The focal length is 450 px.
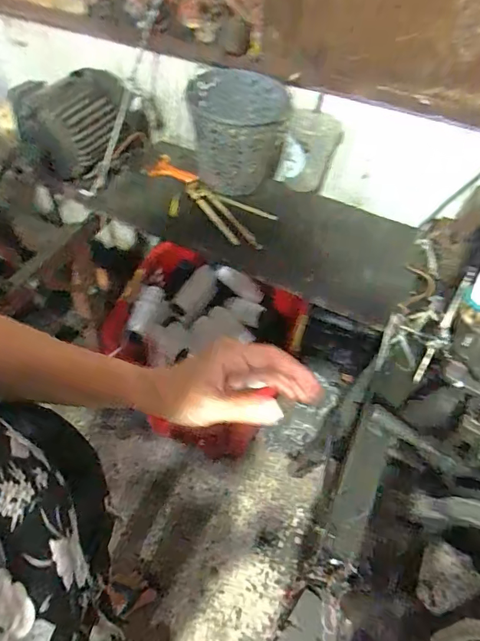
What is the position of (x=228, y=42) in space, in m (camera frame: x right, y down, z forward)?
(-0.026, -0.622, 1.011)

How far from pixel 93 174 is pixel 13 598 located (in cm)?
85.6

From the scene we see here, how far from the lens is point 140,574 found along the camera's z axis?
1.177 m

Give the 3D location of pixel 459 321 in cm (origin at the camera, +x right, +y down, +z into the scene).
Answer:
(29.3, 0.2, 60.3)

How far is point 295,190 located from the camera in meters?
1.007

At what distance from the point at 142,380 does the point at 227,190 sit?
667 mm

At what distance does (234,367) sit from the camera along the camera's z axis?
36.0cm

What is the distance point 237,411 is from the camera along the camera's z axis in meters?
0.334

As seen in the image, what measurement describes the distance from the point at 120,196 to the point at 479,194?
699 millimetres

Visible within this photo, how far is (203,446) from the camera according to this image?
136.5cm

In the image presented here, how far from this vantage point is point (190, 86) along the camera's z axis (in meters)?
0.852

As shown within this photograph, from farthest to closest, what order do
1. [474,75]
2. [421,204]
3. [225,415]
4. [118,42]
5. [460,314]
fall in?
[421,204]
[118,42]
[474,75]
[460,314]
[225,415]

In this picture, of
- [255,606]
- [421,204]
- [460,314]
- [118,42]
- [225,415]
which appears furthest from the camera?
[255,606]

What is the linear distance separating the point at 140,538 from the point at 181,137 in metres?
1.049

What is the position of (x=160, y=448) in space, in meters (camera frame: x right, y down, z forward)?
(-0.241, 0.389, 1.370)

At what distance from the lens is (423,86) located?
82.5 cm

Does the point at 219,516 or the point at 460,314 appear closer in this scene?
the point at 460,314

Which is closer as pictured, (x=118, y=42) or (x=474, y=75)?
(x=474, y=75)

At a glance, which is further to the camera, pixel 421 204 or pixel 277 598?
pixel 277 598

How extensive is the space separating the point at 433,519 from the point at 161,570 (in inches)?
35.44

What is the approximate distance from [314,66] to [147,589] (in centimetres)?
128.1

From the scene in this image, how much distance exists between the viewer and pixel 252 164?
883 millimetres

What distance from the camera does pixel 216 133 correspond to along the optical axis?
841 mm
